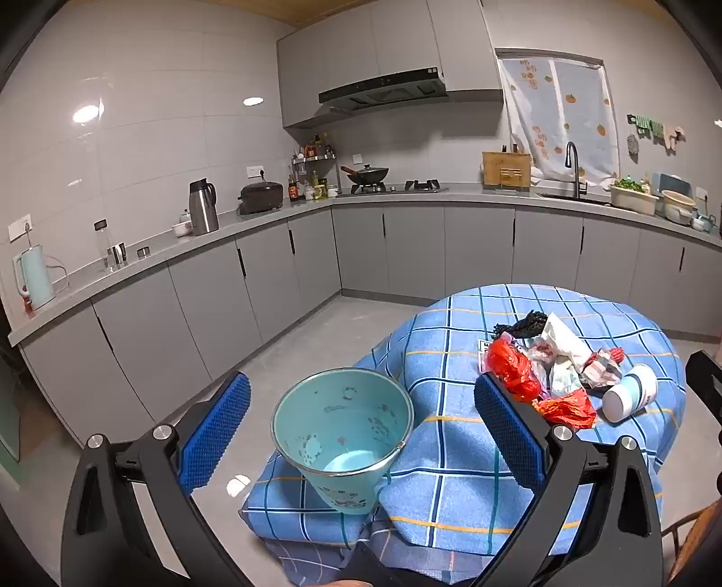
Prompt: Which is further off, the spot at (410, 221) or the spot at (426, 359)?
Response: The spot at (410, 221).

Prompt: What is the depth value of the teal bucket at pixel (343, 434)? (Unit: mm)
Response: 530mm.

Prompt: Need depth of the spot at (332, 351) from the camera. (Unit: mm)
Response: 1589mm.

